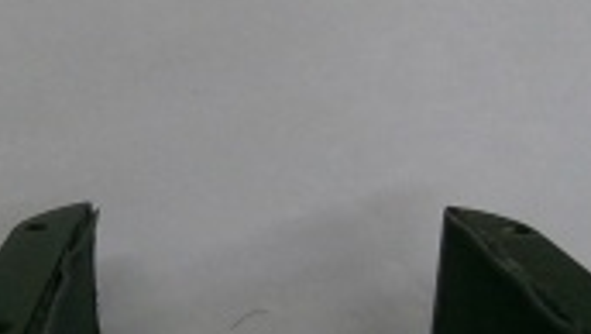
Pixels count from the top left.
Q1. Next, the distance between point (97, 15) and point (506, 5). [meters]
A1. 0.074 meters

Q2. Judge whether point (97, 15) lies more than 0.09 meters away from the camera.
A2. yes

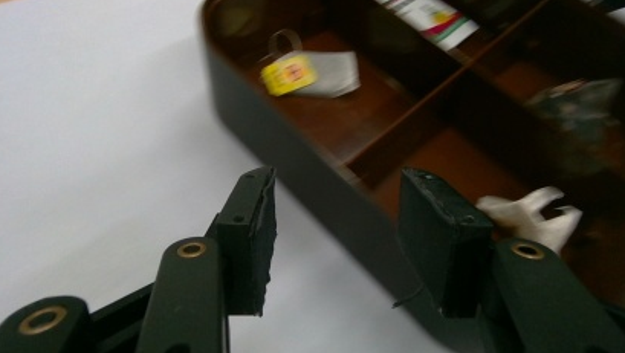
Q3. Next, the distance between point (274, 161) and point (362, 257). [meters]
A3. 0.071 meters

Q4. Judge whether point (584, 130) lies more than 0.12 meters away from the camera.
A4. yes

